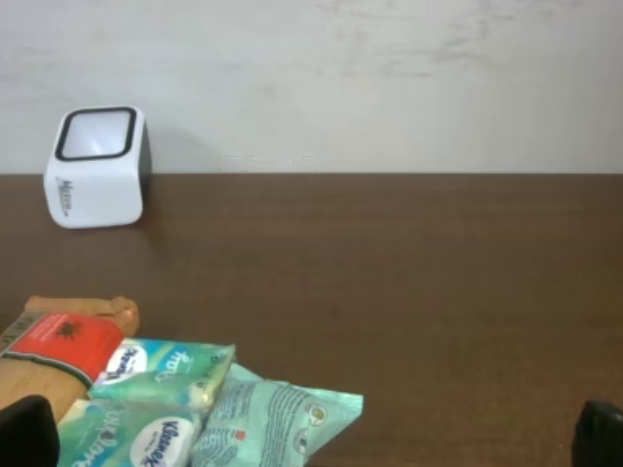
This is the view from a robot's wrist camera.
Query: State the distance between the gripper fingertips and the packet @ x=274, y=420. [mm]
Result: Around 184mm, I'd say.
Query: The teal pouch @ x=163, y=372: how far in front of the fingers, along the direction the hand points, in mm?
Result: Roughly 176mm ahead of the tips.
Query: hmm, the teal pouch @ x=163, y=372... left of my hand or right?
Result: That's left.
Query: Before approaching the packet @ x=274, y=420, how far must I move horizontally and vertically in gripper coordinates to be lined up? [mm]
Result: It's 19mm to the left and 127mm down.
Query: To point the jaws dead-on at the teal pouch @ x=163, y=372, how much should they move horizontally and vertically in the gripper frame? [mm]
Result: You'd move 89mm to the left and 132mm down.
